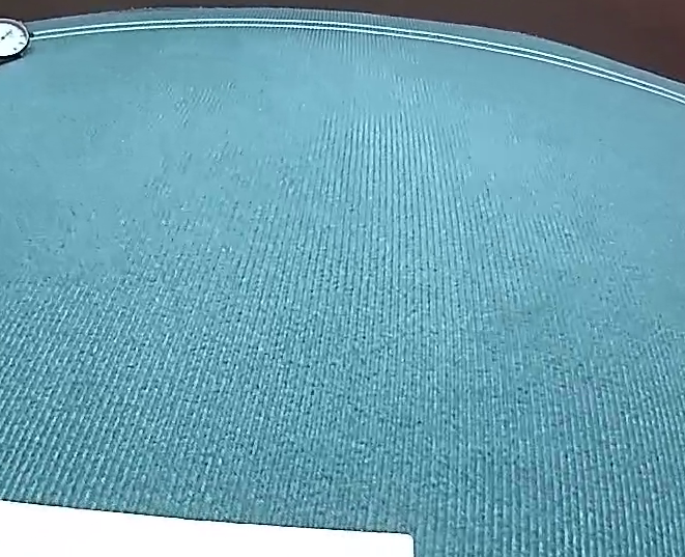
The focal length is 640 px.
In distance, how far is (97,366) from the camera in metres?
0.157

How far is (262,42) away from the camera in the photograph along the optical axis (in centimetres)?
33.6

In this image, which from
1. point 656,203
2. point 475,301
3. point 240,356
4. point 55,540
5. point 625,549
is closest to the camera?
point 55,540

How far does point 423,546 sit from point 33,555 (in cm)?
8.1

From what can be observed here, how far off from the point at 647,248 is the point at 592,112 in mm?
115

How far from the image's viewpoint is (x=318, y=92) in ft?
0.942

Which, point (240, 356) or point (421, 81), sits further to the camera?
point (421, 81)

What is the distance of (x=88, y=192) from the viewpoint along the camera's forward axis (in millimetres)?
217

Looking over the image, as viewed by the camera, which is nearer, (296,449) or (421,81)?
(296,449)

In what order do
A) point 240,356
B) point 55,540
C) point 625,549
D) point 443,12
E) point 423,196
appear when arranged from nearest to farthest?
point 55,540 < point 625,549 < point 240,356 < point 423,196 < point 443,12

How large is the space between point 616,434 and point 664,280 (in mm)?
81

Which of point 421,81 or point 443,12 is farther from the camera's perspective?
point 443,12

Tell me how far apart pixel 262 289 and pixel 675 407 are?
12.7 cm

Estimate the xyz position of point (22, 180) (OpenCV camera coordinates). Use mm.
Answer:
(-120, -42, 223)

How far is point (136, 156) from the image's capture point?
0.777ft

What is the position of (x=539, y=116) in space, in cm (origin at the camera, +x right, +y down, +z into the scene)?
(9.8, -8.0, 29.5)

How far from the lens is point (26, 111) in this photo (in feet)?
0.892

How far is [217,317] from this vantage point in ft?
0.569

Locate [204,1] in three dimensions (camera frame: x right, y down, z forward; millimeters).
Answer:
(-108, -257, 538)

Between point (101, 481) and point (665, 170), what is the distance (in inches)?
10.99

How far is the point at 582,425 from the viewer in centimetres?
15.9

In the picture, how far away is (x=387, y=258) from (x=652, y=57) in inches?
19.47

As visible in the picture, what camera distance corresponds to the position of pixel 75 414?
144 millimetres
